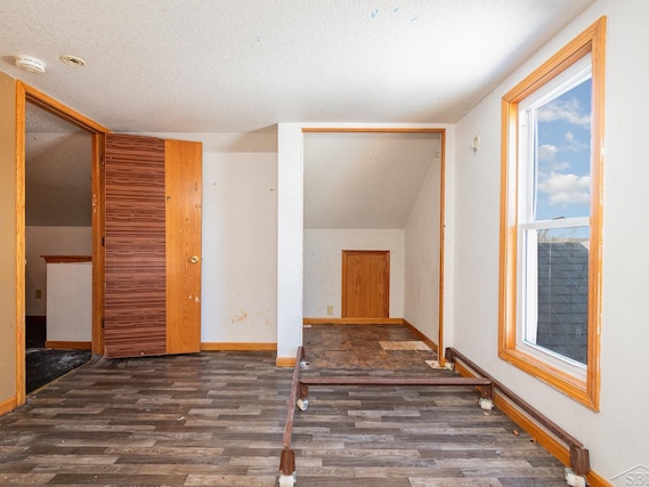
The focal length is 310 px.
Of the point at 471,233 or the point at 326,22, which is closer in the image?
the point at 326,22

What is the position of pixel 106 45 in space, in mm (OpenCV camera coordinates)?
(-1187, -1079, 1662)

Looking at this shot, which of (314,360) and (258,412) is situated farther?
(314,360)

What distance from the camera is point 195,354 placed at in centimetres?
311

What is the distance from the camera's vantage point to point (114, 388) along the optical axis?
232cm

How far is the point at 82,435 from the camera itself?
1740 millimetres

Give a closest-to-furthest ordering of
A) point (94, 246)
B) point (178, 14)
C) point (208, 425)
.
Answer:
point (178, 14) < point (208, 425) < point (94, 246)

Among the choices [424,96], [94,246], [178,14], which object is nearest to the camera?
[178,14]

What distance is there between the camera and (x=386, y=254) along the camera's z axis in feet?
14.3

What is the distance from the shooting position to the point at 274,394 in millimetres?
2288

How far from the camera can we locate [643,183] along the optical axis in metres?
1.27

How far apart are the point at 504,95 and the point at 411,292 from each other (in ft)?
8.19

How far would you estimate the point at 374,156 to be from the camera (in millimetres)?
3444

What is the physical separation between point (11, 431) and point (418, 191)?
3.95m

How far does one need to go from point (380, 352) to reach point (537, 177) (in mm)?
2074

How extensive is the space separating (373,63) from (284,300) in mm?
1978

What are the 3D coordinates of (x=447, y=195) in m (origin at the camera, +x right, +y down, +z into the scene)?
(1.10, -0.43, 2.87)

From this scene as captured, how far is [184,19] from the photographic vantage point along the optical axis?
4.90 feet

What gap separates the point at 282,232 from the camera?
2.85 meters

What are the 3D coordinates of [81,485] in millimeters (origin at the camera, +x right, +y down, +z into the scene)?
(-1103, 1096, 1381)

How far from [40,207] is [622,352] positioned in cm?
537

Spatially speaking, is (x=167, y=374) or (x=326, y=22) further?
(x=167, y=374)

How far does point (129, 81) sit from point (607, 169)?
2.72 metres
